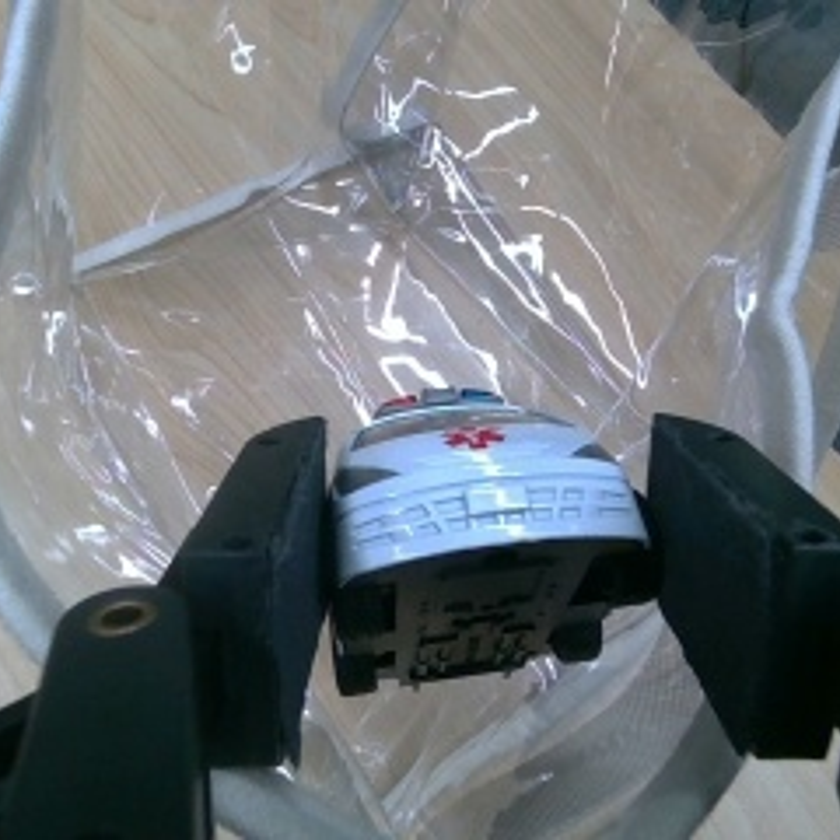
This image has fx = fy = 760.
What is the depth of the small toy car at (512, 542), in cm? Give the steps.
True size ≈ 3.7 cm
Edge pixels: (337, 542), (645, 542)
Apparent size = 645 - 337 = 308 px
Depth = focal length × true size / apparent size = 760 × 3.7 / 308 = 9.1 cm
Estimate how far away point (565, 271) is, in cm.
33.7
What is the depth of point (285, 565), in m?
0.074
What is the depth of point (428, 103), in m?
0.343
